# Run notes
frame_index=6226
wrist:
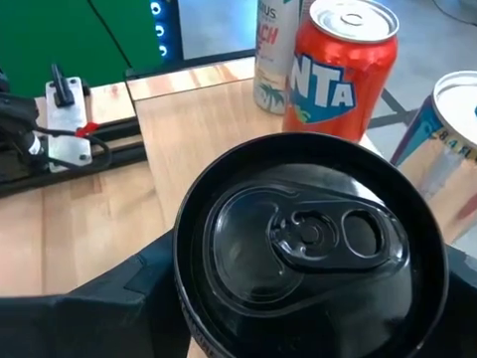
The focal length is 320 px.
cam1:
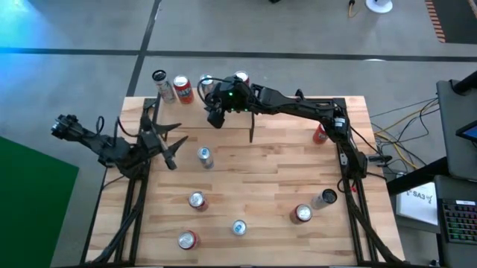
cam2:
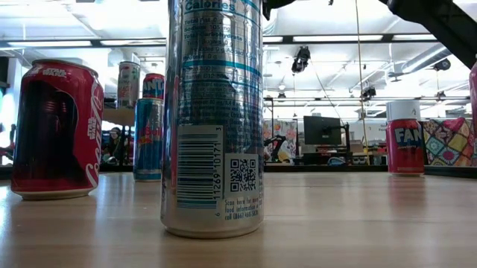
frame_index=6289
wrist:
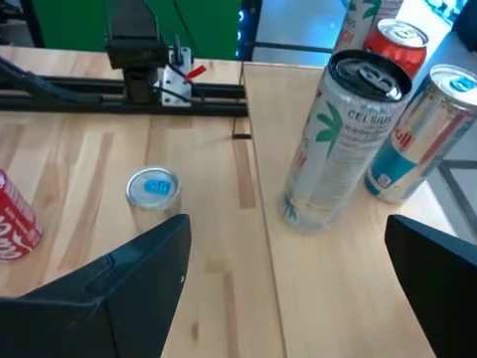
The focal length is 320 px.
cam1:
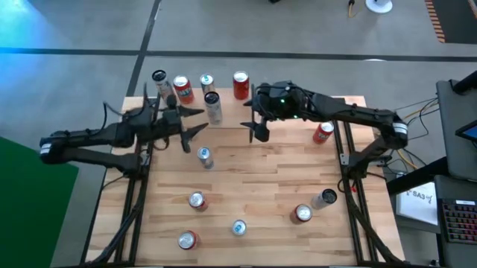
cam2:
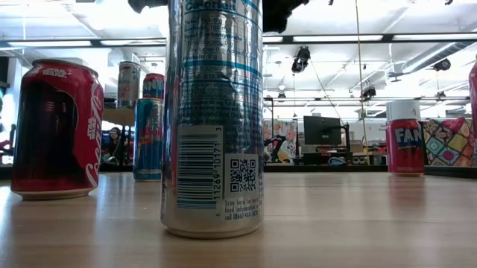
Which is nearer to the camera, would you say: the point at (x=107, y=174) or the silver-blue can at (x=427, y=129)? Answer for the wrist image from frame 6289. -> silver-blue can at (x=427, y=129)
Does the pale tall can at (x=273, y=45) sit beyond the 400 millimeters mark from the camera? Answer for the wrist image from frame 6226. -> no
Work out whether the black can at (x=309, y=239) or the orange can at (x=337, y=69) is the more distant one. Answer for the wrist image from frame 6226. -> orange can
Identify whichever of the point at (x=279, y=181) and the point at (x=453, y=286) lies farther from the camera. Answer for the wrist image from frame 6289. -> point at (x=279, y=181)
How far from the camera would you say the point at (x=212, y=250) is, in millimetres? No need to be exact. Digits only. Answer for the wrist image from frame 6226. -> 69
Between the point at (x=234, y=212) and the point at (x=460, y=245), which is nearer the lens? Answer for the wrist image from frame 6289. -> point at (x=460, y=245)
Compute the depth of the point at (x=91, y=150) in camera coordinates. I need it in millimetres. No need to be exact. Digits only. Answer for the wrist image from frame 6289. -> 526
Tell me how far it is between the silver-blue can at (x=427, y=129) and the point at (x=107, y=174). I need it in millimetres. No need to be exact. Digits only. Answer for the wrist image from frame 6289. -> 429
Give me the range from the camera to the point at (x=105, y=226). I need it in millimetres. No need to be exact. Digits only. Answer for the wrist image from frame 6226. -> 407
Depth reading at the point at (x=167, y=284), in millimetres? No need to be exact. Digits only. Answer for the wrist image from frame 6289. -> 87
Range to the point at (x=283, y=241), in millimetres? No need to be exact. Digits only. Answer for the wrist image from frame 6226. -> 67
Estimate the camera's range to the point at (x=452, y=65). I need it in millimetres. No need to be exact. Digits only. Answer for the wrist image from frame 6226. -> 2074
